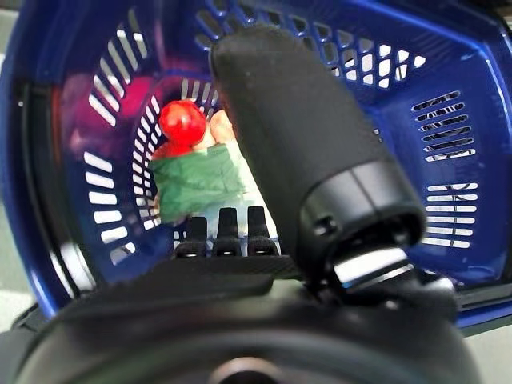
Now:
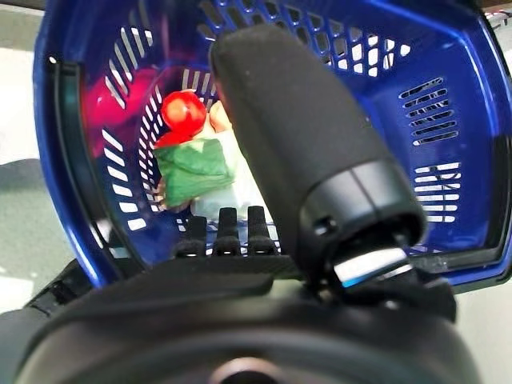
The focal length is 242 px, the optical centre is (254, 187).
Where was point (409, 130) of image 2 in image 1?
[421, 144]
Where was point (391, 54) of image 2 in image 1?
[404, 65]
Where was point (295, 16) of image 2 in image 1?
[301, 26]
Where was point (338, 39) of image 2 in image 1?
[347, 50]
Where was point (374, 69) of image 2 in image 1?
[386, 80]
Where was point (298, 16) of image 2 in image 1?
[303, 26]
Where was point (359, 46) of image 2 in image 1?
[370, 56]
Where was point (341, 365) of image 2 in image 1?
on the gripper
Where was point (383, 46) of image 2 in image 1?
[396, 57]
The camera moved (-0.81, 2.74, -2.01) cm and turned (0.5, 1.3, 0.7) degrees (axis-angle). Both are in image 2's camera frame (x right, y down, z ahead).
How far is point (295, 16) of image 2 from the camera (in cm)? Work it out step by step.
In image 1: (301, 26)
Lens distortion: small
With the camera's turn undone = (301, 26) rotated by (-0.5, -1.3, -0.7) degrees = (293, 29)
Parallax in y = 29 - 16 = 13 px
Pixels from centre = 29 - 187 = -158 px
Depth = (focal length · move down - pixels from centre · move ahead) / parallax = (242 · 2.74 - (-158) · (-2.01)) / 13 = (663.08 - 317.58) / 13 = 345.5 / 13 = 26.6 cm
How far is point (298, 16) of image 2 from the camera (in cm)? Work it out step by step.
In image 1: (303, 26)
Lens distortion: small
With the camera's turn undone = (303, 26) rotated by (-0.5, -1.3, -0.7) degrees = (295, 29)
Parallax in y = 29 - 16 = 13 px
Pixels from centre = 29 - 187 = -158 px
Depth = (focal length · move down - pixels from centre · move ahead) / parallax = (242 · 2.74 - (-158) · (-2.01)) / 13 = (663.08 - 317.58) / 13 = 345.5 / 13 = 26.6 cm
